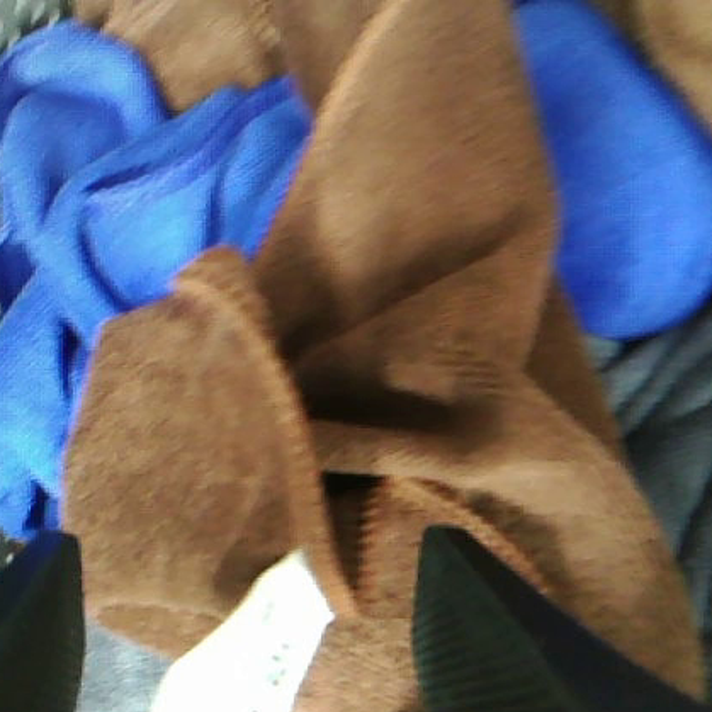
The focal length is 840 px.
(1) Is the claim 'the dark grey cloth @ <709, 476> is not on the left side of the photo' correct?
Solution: Yes
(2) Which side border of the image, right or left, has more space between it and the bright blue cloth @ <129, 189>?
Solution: Right
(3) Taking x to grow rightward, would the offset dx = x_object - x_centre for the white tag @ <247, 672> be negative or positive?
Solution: Negative
